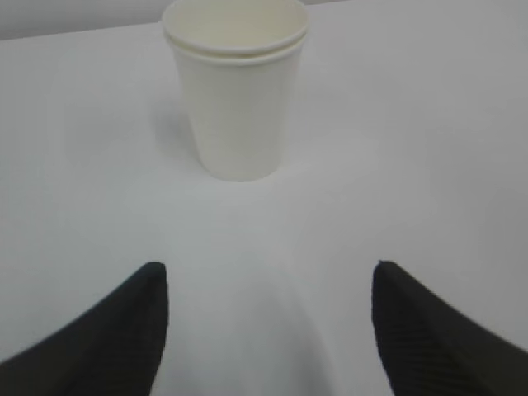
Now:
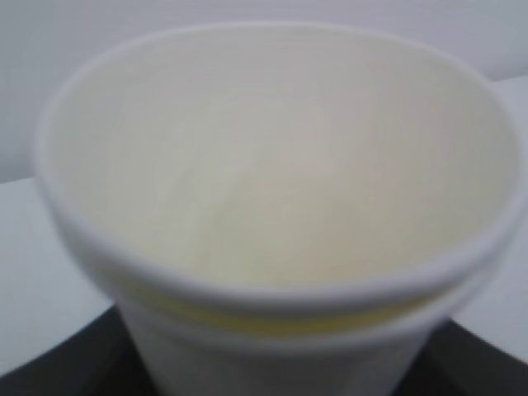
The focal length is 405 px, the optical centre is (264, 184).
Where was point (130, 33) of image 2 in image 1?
out of view
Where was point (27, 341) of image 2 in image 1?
[121, 110]
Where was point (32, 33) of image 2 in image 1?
out of view
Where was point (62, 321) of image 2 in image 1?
[138, 103]
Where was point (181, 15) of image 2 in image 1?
out of view
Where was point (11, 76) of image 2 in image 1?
out of view
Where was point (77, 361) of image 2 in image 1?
on the gripper
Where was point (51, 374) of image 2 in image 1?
on the gripper
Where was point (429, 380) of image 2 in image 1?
on the gripper
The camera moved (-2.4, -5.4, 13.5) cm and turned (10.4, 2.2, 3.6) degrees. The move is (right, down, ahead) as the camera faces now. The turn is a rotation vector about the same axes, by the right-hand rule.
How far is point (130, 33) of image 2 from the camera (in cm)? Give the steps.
In image 1: out of view, so can't triangulate
Depth by eye ≈ 27.5 cm
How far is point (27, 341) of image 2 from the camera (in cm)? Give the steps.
In image 1: (121, 110)
Lens distortion: small
Without the rotation = (121, 110) rotated by (-10.4, -2.2, -3.6) degrees = (103, 193)
Parallax in y = 193 - 341 = -148 px
Pixels from centre = 193 - 184 = 9 px
Depth = (focal length * move down - pixels from centre * move ahead) / parallax = (405 * (-5.4) - 9 * 13.5) / (-148) = (-2187 - 121.5) / (-148) = -2308.5 / (-148) = 15.6 cm
